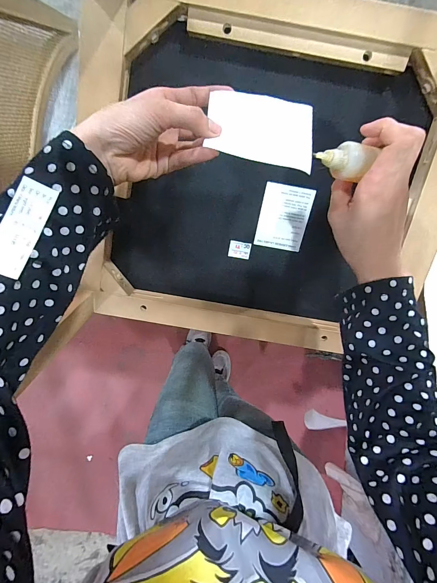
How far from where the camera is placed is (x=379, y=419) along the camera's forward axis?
30.4 cm

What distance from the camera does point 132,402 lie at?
126.8cm

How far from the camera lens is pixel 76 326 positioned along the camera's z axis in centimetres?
41.8

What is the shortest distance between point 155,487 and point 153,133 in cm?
44.2

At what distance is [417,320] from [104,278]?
1.350ft

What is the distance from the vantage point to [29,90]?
0.496 meters

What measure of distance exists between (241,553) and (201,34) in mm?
500

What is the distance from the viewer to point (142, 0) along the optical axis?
31.2 centimetres

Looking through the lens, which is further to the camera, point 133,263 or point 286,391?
point 286,391

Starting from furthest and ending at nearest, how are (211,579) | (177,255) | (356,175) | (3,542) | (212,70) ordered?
(177,255), (212,70), (356,175), (211,579), (3,542)

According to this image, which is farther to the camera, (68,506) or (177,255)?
(68,506)

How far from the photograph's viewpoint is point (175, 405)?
61.3 centimetres

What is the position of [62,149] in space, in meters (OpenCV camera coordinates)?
(-0.125, -0.113, 0.233)

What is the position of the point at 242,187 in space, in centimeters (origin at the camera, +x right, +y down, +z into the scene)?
(3.3, -14.7, 41.2)

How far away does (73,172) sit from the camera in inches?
9.45

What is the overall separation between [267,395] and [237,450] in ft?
2.978

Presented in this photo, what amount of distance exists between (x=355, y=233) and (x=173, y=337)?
1.070m

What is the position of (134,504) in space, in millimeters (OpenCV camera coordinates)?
(-122, 310, 425)

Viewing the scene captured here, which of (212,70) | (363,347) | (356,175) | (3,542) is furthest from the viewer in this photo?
(212,70)

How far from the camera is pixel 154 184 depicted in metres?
0.417

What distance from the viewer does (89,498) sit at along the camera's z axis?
3.861 ft

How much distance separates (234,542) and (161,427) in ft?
1.257

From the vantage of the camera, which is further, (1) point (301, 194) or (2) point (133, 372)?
(2) point (133, 372)
